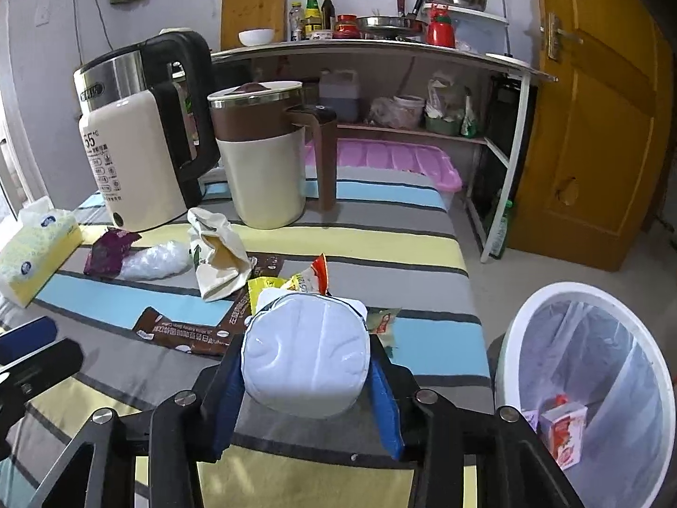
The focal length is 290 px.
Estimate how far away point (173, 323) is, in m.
0.19
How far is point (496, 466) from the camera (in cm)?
4.9
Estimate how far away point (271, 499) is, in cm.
11.2
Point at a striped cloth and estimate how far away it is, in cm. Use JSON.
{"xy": [375, 246], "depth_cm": 25.4}
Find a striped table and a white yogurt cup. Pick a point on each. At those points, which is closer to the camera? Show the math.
Striped table: pixel (304, 481), depth ≈ 11.9 cm
White yogurt cup: pixel (307, 364), depth ≈ 9.9 cm
Depths: 9.9 < 11.9
Closer: white yogurt cup
